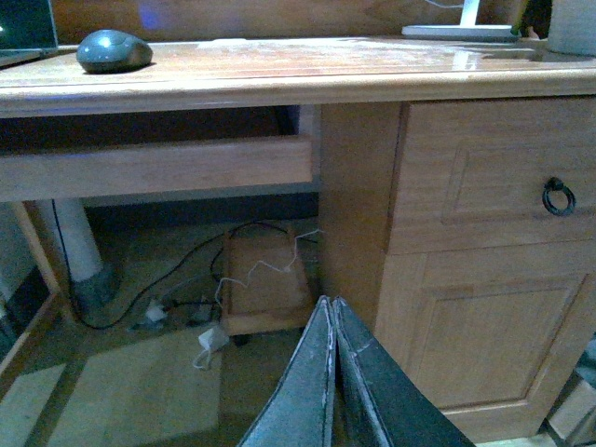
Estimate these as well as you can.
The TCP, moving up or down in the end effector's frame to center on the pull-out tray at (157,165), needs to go 5.4 centimeters down.
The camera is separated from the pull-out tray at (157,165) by 34.9 centimeters.
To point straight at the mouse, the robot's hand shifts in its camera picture up.
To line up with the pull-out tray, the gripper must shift left.
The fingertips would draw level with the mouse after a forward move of 34.2 centimeters.
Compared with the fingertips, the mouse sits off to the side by 19.8 centimeters to the left.
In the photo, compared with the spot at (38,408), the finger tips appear higher.
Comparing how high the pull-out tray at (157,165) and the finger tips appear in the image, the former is higher.
